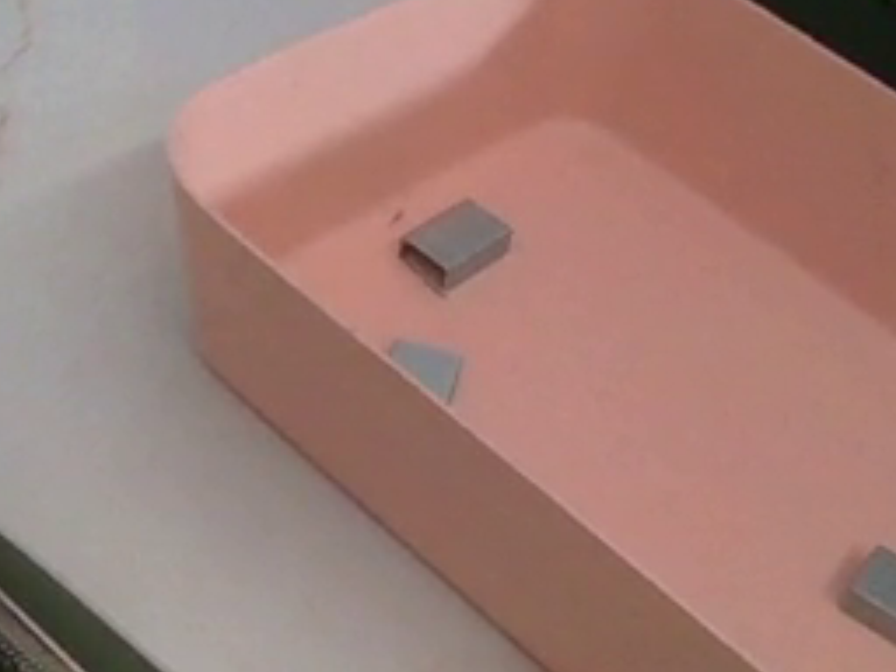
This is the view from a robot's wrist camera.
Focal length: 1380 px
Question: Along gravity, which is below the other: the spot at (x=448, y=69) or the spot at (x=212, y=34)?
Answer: It's the spot at (x=212, y=34).

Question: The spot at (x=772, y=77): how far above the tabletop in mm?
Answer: Its height is 35 mm.

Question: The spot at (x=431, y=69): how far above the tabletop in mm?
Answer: It's 28 mm up.

